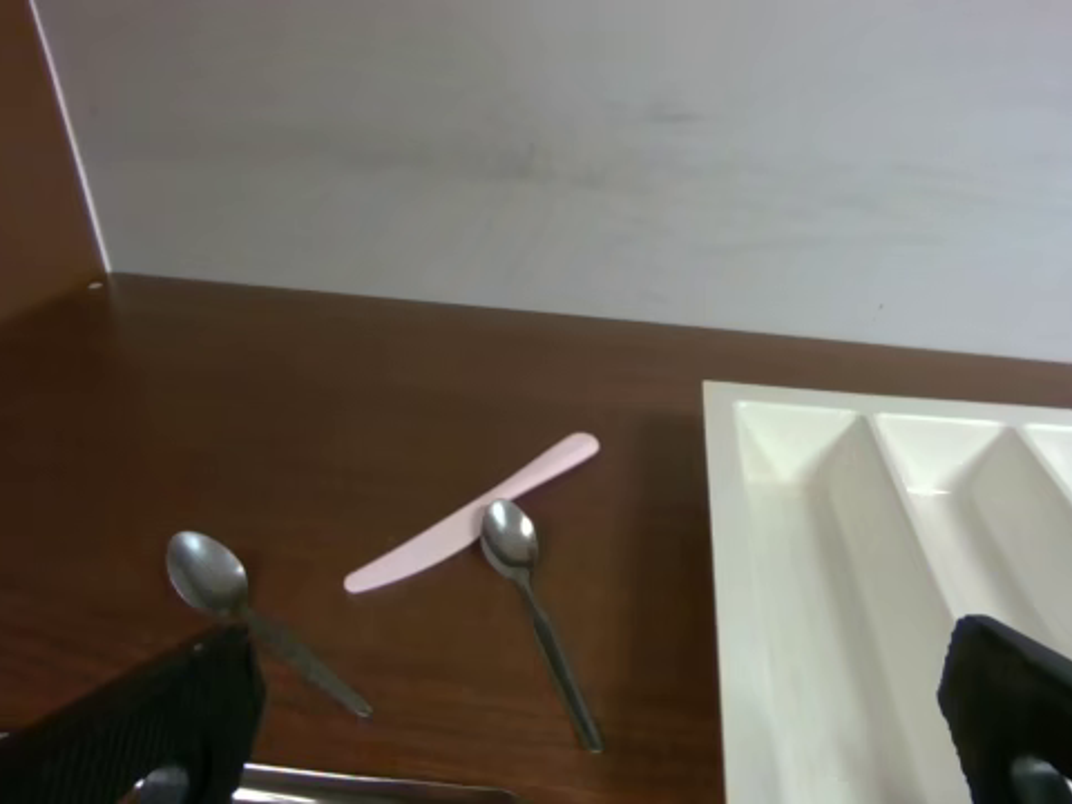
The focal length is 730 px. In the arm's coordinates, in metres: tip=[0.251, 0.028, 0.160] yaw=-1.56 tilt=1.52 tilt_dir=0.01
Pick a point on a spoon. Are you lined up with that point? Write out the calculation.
Spoon: pixel (206, 568)
Spot straight below the gripper: below the image
Offset right in the image: about -0.170 m
Offset up in the image: about 0.177 m
Image right, in the arm's axes = (cos(yaw), sin(yaw)) = (cos(-1.56), sin(-1.56)) = (0.011, -1.000)
Image up, in the arm's axes = (-sin(yaw), cos(yaw)) = (1.000, 0.011)
Move = offset right * image right + offset up * image up = -0.170 * (0.011, -1.000) + 0.177 * (1.000, 0.011) = (0.175, 0.172) m
New position = tip + move = (0.251, 0.028) + (0.175, 0.172) = (0.426, 0.200) m
Length of the move = sqrt(0.175^2 + 0.172^2) = 0.245 m
Lined up (within 0.02 m)? 0.245 >= 0.02, so no
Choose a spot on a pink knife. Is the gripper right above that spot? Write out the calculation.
Pink knife: pixel (443, 539)
Spot straight below the gripper: below the image
Offset right in the image: about -0.075 m
Offset up in the image: about 0.221 m
Image right, in the arm's axes = (cos(yaw), sin(yaw)) = (cos(-1.56), sin(-1.56)) = (0.011, -1.000)
Image up, in the arm's axes = (-sin(yaw), cos(yaw)) = (1.000, 0.011)
Move = offset right * image right + offset up * image up = -0.075 * (0.011, -1.000) + 0.221 * (1.000, 0.011) = (0.220, 0.077) m
New position = tip + move = (0.251, 0.028) + (0.220, 0.077) = (0.471, 0.105) m
Length of the move = sqrt(0.220^2 + 0.077^2) = 0.233 m
Lined up (within 0.02 m)? 0.233 >= 0.02, so no
